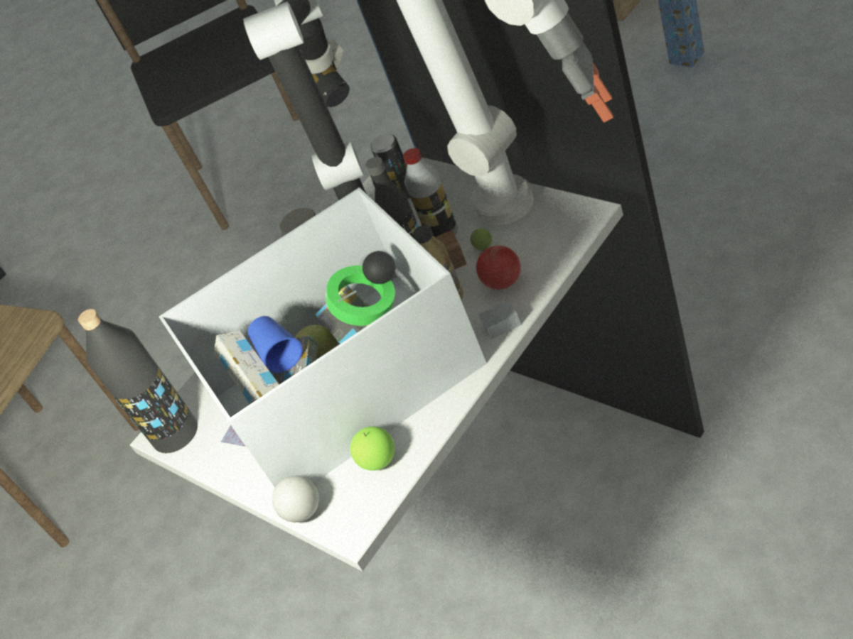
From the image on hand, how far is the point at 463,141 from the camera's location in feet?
6.617

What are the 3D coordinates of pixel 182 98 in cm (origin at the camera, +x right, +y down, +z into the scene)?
(-72.8, -66.0, 346.3)

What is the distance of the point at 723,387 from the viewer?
2.753m

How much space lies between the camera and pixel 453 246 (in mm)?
2073

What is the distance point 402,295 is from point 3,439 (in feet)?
5.896

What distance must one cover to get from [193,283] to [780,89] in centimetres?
185.6

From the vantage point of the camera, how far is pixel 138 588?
9.417ft

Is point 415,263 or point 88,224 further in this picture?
point 88,224

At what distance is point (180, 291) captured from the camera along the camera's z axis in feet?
11.805

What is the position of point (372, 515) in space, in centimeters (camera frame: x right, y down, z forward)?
(-8.4, 30.2, 179.1)

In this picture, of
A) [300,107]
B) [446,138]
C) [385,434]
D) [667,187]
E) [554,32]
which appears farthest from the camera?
[667,187]

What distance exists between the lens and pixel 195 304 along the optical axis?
1.932 meters

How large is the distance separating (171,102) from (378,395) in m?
1.925

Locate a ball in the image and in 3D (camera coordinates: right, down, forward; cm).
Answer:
(295, 499), at (-20.0, 27.5, 177.4)

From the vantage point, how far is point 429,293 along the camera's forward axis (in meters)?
1.777

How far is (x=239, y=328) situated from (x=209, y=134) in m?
2.286

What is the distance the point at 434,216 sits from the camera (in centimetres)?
211.6

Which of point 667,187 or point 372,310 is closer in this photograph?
point 372,310
